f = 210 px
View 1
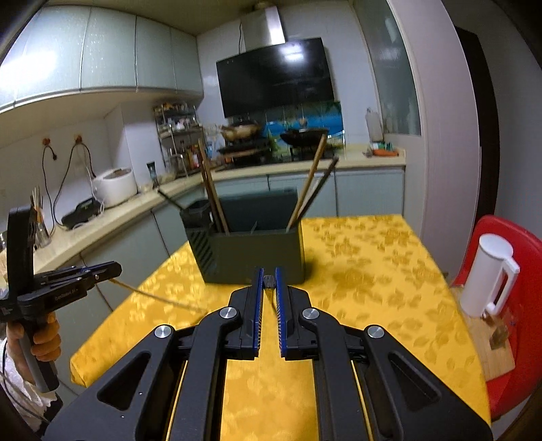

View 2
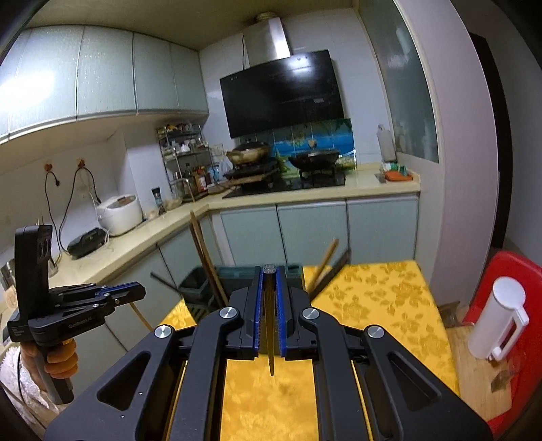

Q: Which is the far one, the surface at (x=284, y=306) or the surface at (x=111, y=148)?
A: surface at (x=111, y=148)
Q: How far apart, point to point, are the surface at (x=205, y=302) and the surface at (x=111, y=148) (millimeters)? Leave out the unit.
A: 1442
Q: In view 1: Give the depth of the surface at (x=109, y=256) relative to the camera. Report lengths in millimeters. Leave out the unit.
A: 648
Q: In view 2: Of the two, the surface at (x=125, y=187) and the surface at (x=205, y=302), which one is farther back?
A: surface at (x=125, y=187)
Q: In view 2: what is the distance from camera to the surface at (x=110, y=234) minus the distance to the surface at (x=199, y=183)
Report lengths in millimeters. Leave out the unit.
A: -536
